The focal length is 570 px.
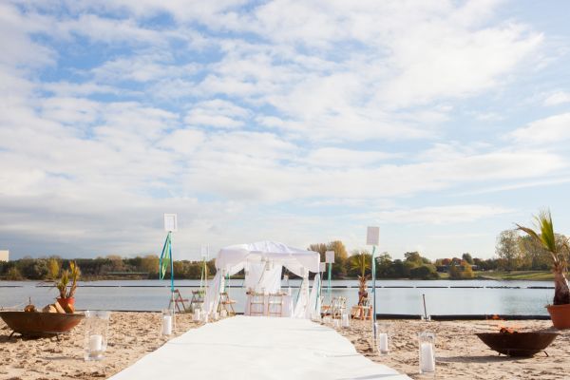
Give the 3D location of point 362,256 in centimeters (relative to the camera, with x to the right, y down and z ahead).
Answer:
(269, 230, 1997)

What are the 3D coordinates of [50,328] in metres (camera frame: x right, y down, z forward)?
(-3.31, 1.95, 8.12)

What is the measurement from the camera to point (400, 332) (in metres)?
10.9

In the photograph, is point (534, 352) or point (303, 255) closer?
point (534, 352)

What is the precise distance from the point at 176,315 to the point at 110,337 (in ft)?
18.8

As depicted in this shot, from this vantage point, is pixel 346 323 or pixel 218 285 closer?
pixel 346 323

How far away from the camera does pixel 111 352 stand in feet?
22.4

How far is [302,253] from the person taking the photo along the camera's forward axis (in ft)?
49.4

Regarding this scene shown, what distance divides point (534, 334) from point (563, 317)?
4.86 metres

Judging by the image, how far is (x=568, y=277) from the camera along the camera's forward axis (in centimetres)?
1352

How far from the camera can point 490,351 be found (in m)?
8.11

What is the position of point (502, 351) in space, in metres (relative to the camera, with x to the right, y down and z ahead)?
(2.76, 2.04, 7.29)

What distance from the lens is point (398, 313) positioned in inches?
812

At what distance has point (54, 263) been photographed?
12438 mm

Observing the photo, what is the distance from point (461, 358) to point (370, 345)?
1.46 m

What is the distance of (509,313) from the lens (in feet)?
70.3

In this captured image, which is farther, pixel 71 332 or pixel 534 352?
pixel 71 332

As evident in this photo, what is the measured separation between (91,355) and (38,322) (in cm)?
231

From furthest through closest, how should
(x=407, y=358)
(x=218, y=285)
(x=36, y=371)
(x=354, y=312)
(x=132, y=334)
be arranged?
(x=354, y=312)
(x=218, y=285)
(x=132, y=334)
(x=407, y=358)
(x=36, y=371)

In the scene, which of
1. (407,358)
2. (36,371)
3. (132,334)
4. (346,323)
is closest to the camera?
(36,371)

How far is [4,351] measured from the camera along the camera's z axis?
23.3ft

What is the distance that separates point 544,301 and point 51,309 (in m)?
28.9

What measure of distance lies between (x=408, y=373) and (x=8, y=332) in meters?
6.92
